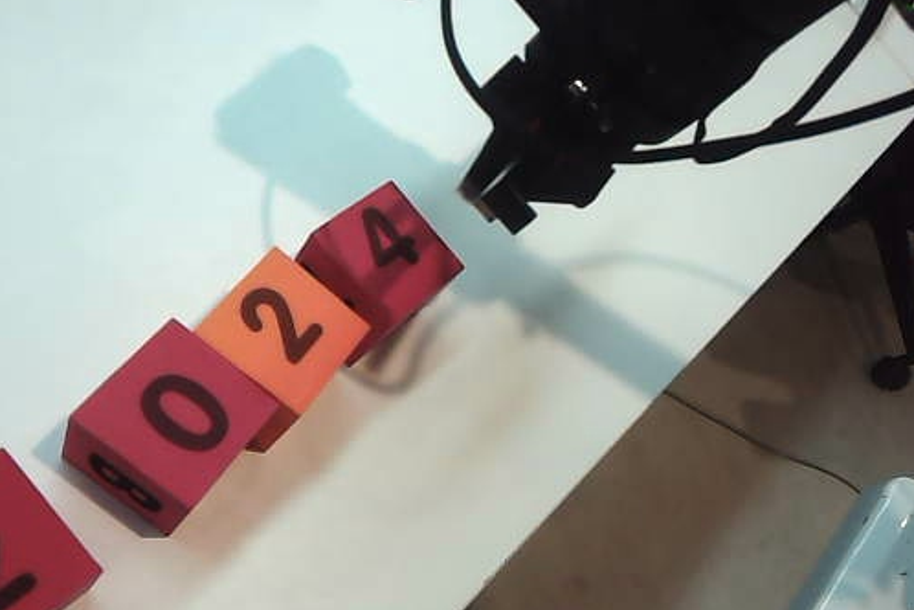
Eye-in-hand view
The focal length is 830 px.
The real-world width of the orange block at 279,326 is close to 48 millimeters.
